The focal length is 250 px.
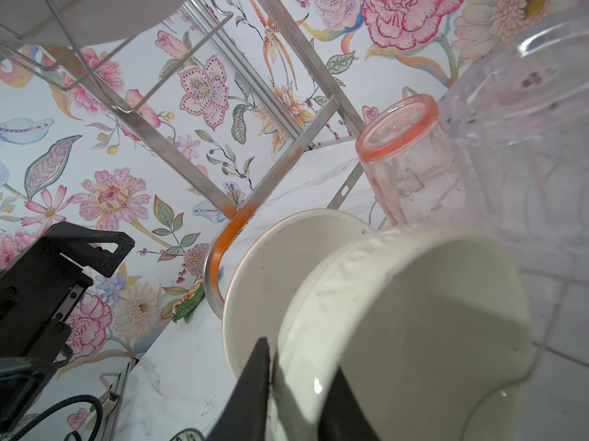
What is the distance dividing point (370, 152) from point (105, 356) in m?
0.794

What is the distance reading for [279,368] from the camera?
0.239 feet

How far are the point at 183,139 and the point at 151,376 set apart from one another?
1.691 ft

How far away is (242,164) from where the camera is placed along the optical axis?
722 millimetres

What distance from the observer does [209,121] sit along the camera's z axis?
667mm

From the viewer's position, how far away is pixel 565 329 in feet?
0.495

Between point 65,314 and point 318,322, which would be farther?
point 65,314

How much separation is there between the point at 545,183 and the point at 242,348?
0.479 ft

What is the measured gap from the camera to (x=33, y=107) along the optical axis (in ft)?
1.666

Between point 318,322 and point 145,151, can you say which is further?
point 145,151

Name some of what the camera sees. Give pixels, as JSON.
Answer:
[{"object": "cream bowl", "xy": [422, 325]}]

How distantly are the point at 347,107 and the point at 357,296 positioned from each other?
8.82 inches

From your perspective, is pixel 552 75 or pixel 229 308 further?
pixel 229 308

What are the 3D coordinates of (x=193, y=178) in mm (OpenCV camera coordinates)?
(-83, -33, 200)

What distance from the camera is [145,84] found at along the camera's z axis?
59.0 centimetres

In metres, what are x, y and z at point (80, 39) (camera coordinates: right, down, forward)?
(-0.099, -0.079, 0.108)

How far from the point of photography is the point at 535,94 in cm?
8.7

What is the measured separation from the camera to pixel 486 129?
9.6cm
